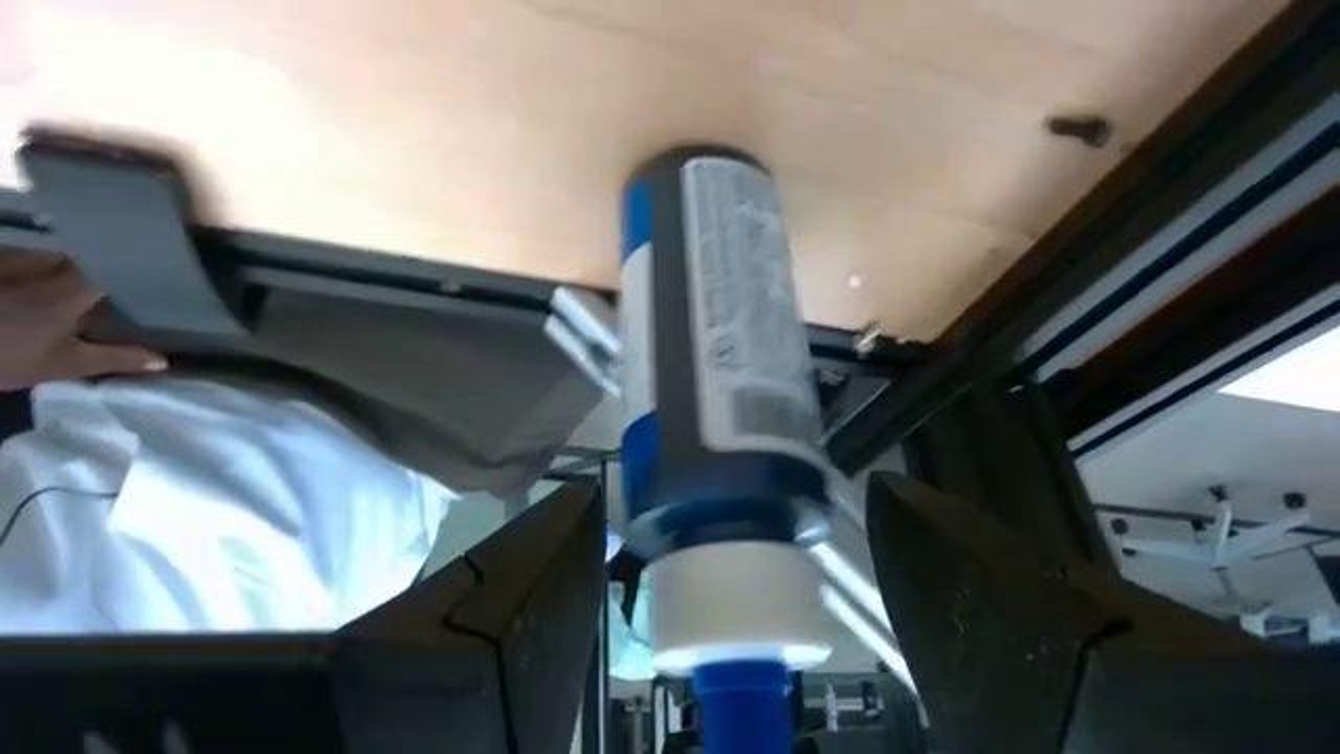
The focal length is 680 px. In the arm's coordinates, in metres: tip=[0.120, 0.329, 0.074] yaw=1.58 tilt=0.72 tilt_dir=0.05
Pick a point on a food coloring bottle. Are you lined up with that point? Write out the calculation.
Food coloring bottle: pixel (712, 359)
Where the gripper would land if lowered straight down: (712, 169)
Gap right in the picture ~ -0.003 m
Gap up in the picture ~ 0.011 m (measured in the arm's xy plane; from this camera angle, the point appears below the landing spot)
Picture right, in the arm's axes = (cos(yaw), sin(yaw)) = (cos(1.58), sin(1.58)) = (-0.009, 1.000)
Picture up, in the arm's axes = (-sin(yaw), cos(yaw)) = (-1.000, -0.009)
Move = gap right * picture right + gap up * picture up = -0.003 * (-0.009, 1.000) + 0.011 * (-1.000, -0.009) = (-0.011, -0.003) m
Target = tip + move = (0.120, 0.329) + (-0.011, -0.003) = (0.109, 0.326) m
Length of the move = sqrt((-0.011)**2 + (-0.003)**2) = 0.011 m
Lined up (within 0.02 m)? 0.011 < 0.02, so yes
